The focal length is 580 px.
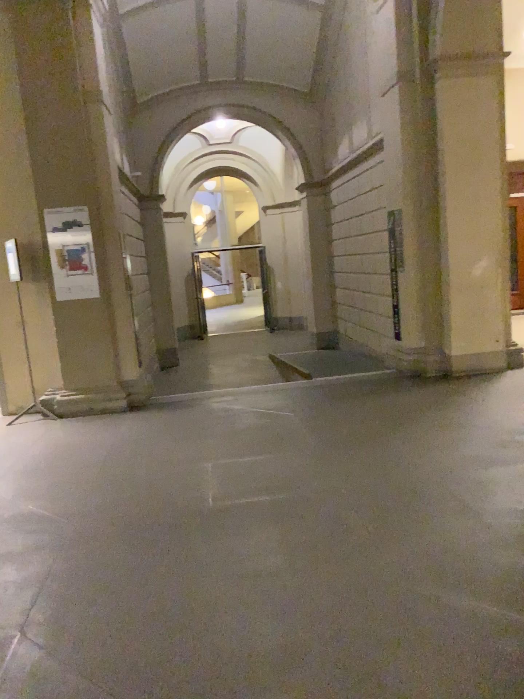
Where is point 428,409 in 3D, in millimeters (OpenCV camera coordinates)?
(1438, 581, 4969)

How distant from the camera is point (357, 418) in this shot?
490 centimetres

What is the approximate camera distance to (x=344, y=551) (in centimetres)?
276

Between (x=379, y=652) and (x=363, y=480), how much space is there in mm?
1561

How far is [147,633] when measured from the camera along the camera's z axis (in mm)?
2285

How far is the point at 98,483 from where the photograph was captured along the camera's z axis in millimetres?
3906

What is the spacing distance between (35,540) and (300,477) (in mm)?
1598

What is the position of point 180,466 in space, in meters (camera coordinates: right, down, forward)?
(-0.57, 0.88, 4.10)

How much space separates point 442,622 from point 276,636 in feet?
2.07

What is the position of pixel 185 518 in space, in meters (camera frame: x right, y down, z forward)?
(-0.42, 1.00, 3.26)

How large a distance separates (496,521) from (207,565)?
1455mm

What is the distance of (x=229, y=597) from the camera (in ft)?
8.12

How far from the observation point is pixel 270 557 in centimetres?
278

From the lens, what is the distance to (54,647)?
88.5 inches

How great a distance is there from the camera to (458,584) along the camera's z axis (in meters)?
2.42

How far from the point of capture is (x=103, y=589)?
2.61 m
